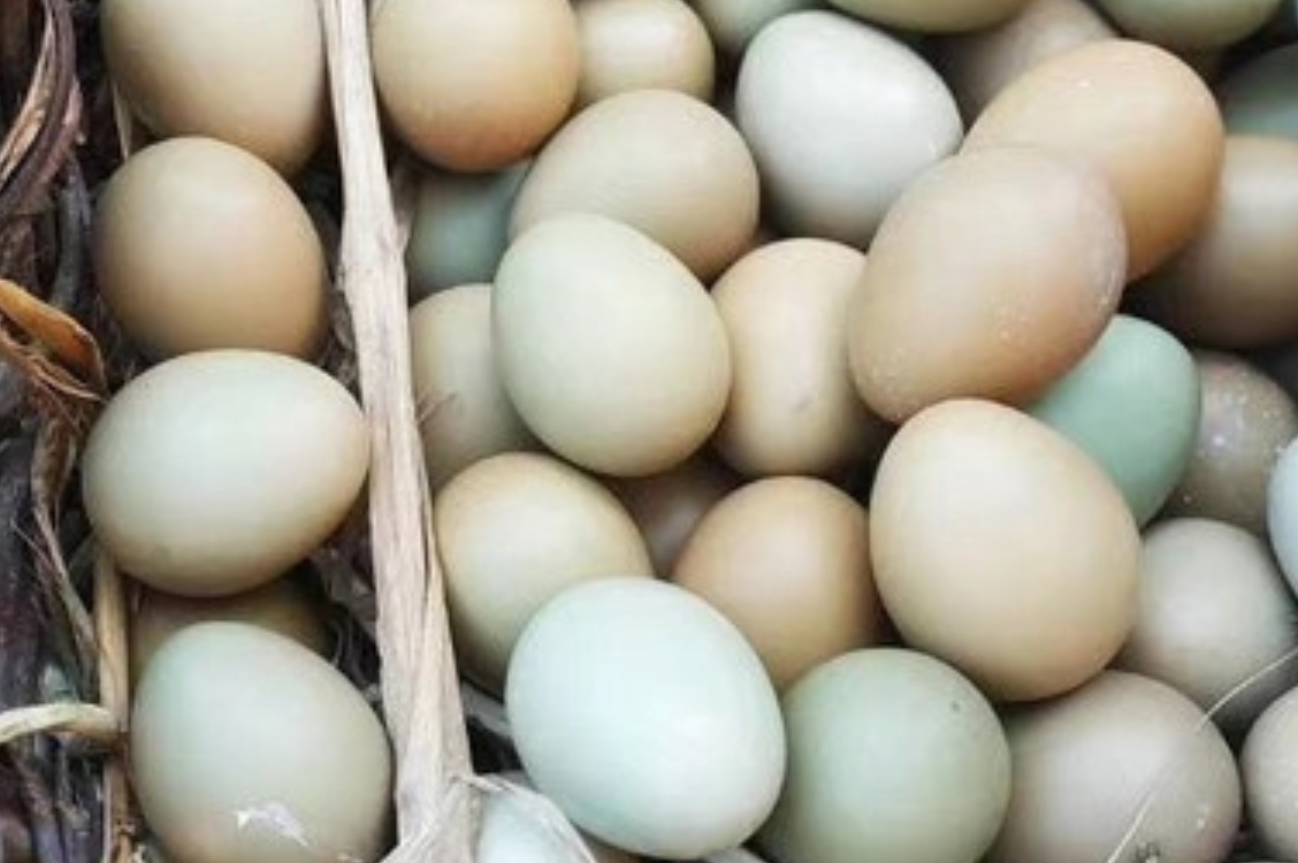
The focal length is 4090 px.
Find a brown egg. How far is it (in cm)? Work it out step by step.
Location: (1002, 550)
Edge pixels: (916, 415), (1089, 681)
Apparent span = sqrt((1089 - 916)^2 + (681 - 415)^2) = 317 px
True span ≈ 4.6 cm
Distance from the camera = focal length * true span / apparent span = 4090 * 4.6 / 317 = 59.4 cm
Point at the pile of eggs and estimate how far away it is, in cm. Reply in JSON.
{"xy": [878, 360], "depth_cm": 61.1}
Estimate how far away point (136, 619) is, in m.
0.608
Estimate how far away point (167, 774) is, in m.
0.577
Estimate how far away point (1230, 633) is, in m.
0.623
